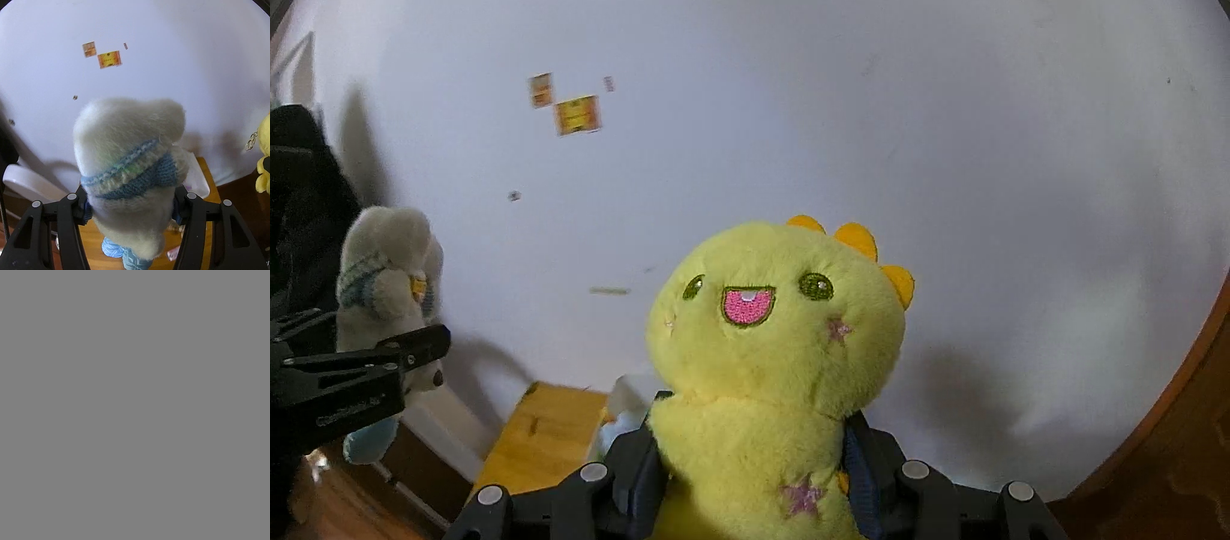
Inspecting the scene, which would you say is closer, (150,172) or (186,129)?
(150,172)

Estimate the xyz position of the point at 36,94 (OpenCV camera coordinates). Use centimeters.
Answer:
(-33.1, -14.1, 31.7)

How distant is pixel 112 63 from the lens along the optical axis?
0.302 m

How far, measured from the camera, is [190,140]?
519 millimetres

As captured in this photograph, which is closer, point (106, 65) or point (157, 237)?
point (157, 237)

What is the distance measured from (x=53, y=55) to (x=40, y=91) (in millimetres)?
131

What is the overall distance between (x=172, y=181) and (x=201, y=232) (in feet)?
0.115

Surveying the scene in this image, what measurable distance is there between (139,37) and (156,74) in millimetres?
119

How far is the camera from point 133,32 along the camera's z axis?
24.8cm

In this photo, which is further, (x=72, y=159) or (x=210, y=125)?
(x=72, y=159)

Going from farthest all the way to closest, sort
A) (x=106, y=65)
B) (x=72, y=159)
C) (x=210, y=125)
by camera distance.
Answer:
1. (x=72, y=159)
2. (x=210, y=125)
3. (x=106, y=65)

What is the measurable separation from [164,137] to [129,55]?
1.010 ft

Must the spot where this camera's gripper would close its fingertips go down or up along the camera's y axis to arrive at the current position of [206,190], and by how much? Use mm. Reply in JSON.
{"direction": "down", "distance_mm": 179}

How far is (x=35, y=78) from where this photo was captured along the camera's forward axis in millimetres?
282

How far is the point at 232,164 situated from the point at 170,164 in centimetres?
101.1

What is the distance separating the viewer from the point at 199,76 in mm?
336

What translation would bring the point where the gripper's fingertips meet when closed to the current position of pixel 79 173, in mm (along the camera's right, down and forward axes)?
(-296, 168, 487)

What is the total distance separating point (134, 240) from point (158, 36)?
39.5 centimetres

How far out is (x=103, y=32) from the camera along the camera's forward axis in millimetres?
242

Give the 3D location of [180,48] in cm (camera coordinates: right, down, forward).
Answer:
(13.2, -24.5, 28.1)

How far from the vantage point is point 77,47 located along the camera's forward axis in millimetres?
257

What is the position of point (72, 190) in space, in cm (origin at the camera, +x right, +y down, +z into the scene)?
(-43.9, 39.6, 76.0)

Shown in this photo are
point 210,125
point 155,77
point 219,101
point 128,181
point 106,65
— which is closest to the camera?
point 128,181

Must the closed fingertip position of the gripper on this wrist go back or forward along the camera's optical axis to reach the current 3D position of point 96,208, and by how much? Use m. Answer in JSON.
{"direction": "back", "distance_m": 0.060}

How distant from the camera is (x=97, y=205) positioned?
0.221 feet

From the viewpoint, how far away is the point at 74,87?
33.2cm

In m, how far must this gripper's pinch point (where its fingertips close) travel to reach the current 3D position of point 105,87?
0.291
